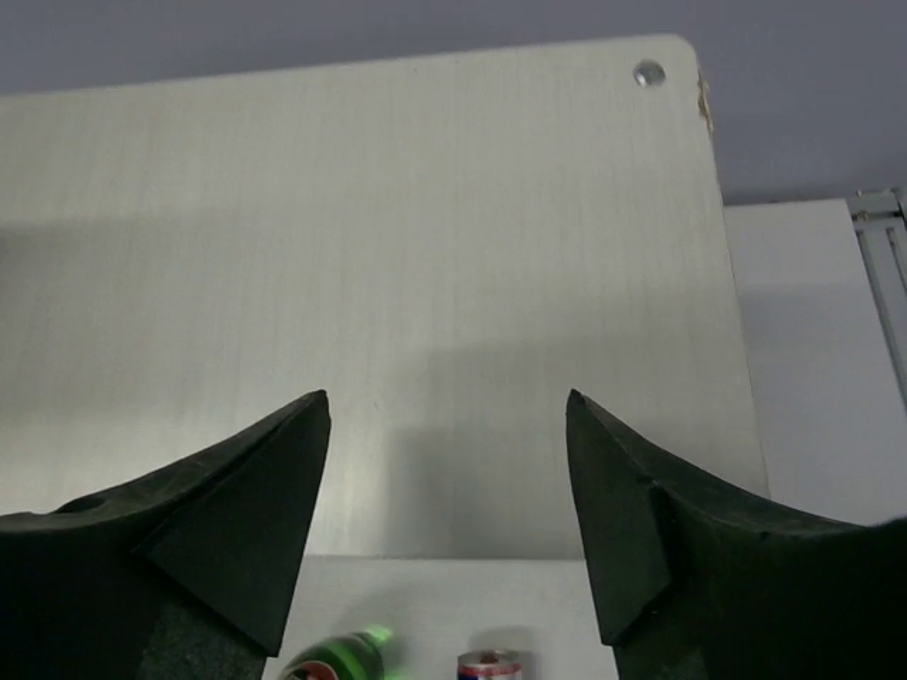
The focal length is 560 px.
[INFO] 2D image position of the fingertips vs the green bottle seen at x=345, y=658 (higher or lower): higher
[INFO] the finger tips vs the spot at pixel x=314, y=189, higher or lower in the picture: lower
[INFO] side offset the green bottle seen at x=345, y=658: left by 8.7 centimeters
